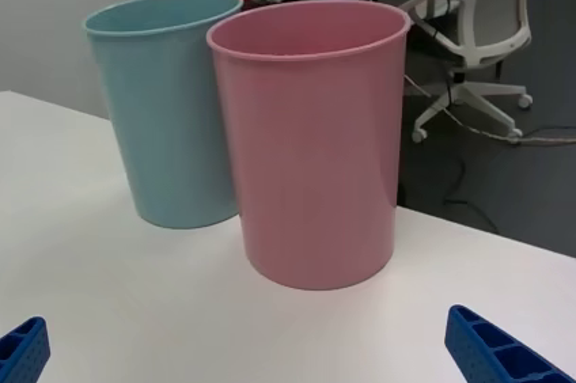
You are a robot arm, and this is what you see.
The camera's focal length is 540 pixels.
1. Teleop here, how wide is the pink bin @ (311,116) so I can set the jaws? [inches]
The pink bin @ (311,116): about 5.6 inches.
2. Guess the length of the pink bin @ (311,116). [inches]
Roughly 10.5 inches.
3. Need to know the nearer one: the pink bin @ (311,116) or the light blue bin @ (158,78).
The nearer one is the pink bin.
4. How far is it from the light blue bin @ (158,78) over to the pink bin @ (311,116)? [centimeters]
About 17.4 centimeters.
